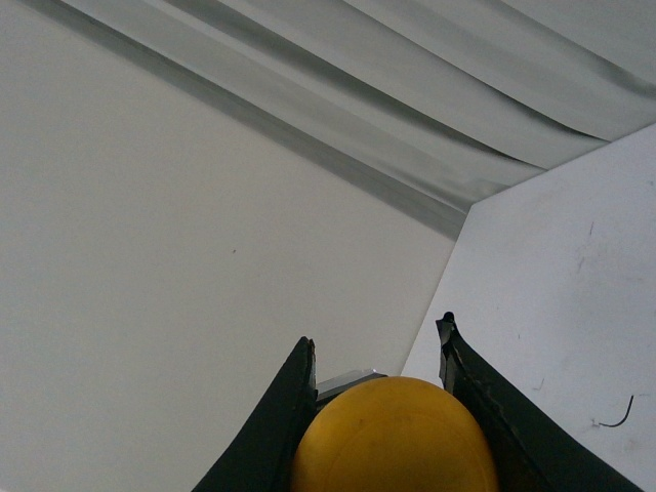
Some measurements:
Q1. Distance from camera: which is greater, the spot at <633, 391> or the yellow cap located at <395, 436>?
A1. the spot at <633, 391>

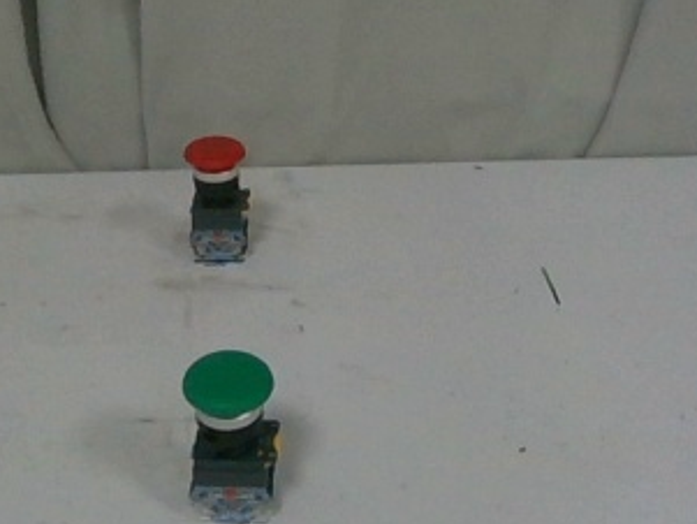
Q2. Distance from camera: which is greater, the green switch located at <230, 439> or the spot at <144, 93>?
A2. the spot at <144, 93>

